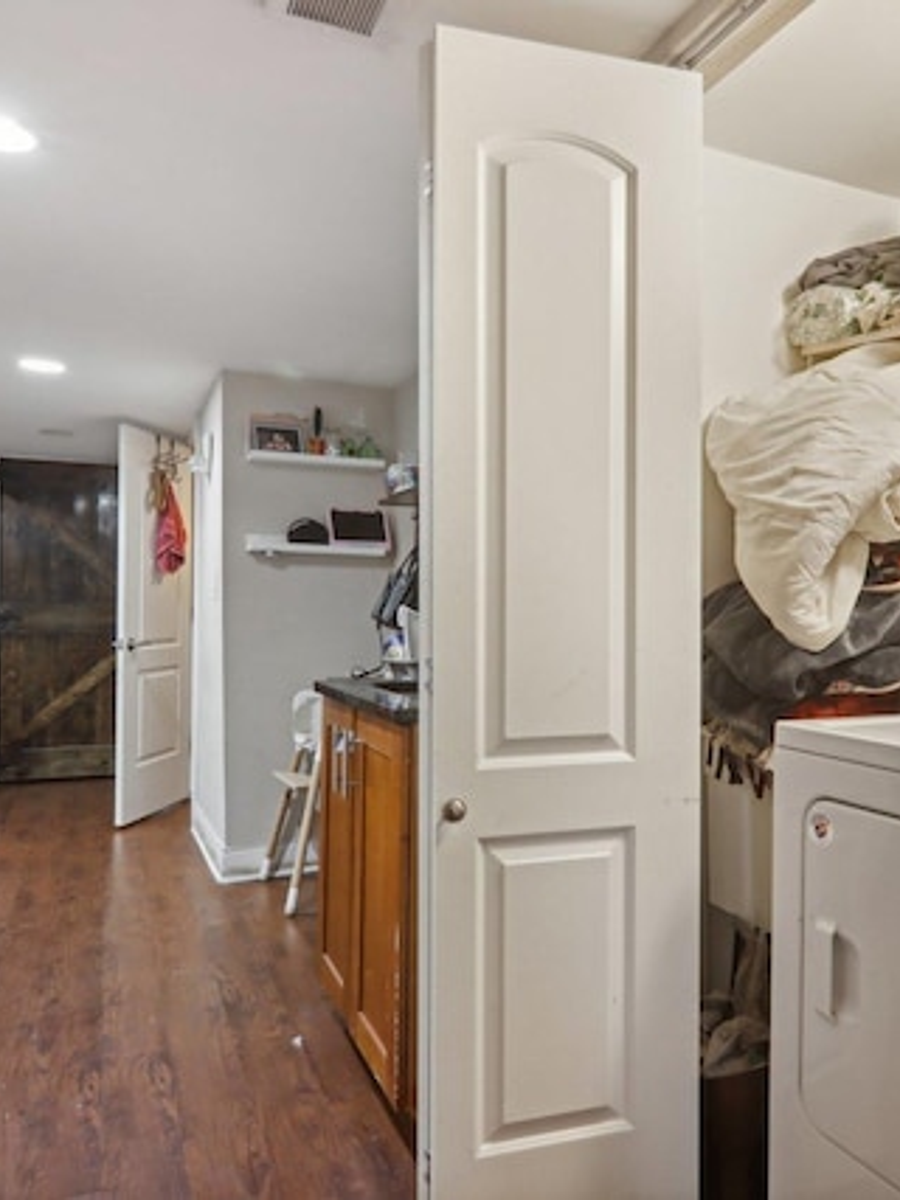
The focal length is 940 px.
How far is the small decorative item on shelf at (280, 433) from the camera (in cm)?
397.6
